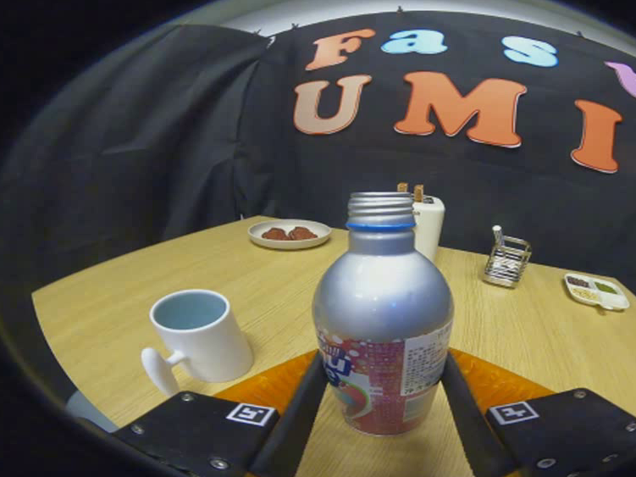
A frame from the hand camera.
Q1. Between the table at (547, 341) and the uncapped silver bottle at (382, 315), which is further from where the shot was taken?
A1. the table

Q2. please estimate depth for the point at (162, 187)
A2. about 0.897 m

Q3. I need to know which is nearer the camera, the point at (271, 296) or the point at (363, 178).
A3. the point at (271, 296)

Q4. Of the point at (428, 294) and the point at (219, 309), which is a longer way from the camera?
A4. the point at (219, 309)

